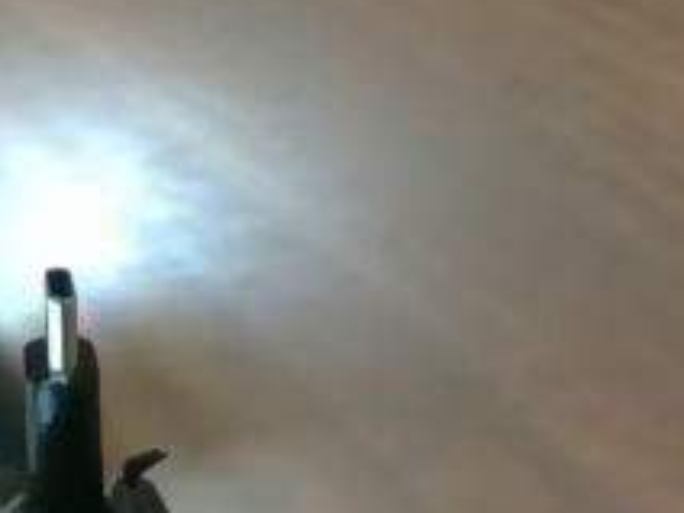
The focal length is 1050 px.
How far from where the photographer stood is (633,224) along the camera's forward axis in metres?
0.298

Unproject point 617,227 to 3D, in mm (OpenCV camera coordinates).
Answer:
(70, -9, 300)

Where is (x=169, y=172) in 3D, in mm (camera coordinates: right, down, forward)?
(-65, -32, 394)

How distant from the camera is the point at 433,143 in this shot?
1.091 feet

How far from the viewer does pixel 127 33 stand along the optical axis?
416 millimetres

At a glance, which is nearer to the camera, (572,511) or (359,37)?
(572,511)

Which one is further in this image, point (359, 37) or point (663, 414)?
point (359, 37)

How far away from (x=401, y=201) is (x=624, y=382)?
0.270 feet

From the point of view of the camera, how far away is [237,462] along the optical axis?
362mm

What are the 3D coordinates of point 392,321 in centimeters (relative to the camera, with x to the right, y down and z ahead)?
(1.3, 1.9, 33.5)

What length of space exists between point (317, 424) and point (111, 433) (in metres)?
0.094

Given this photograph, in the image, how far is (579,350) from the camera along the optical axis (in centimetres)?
30.3

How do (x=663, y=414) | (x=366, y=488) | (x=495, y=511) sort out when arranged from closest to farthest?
(x=663, y=414), (x=495, y=511), (x=366, y=488)

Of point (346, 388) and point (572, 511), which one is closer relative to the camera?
point (572, 511)

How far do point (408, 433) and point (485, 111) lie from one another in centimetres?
9.8

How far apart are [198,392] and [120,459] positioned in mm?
46

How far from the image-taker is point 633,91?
301mm

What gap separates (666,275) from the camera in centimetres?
29.2

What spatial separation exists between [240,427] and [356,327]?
5.7 cm

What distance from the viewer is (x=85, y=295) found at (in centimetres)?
41.3

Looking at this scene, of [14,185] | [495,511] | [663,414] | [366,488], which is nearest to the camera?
[663,414]

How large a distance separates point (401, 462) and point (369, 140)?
0.325 feet

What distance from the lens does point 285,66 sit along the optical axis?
368 mm
